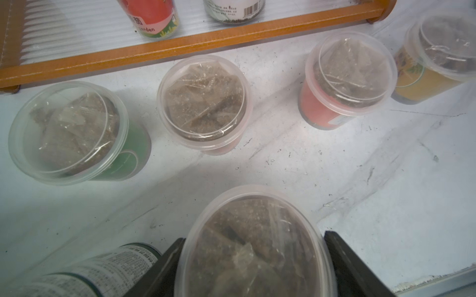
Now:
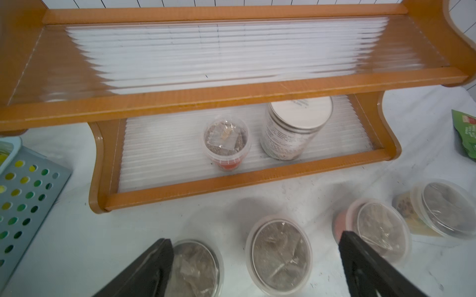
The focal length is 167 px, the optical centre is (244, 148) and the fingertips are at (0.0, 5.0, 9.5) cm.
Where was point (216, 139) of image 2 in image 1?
out of view
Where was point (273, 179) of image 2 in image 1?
[217, 41]
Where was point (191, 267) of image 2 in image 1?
[75, 113]
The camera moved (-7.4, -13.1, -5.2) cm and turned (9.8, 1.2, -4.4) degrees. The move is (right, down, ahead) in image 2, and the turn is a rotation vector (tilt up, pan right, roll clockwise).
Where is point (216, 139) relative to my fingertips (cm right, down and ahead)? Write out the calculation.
In image 1: out of view, so can't triangulate
Depth ~ 22.6 cm
Right of the camera = (x - centre x) * depth / focal length = (216 - 244) * 22.6 / 167 = -3.8 cm
Down from the camera = (y - centre y) * depth / focal length = (139 - 148) * 22.6 / 167 = -1.2 cm
From the fingertips = (right, down, depth) - fingertips = (-3.8, -1.2, 22.6) - (0.0, 5.0, 9.5) = (-3.8, -6.2, 13.1) cm
Between the fingers? no
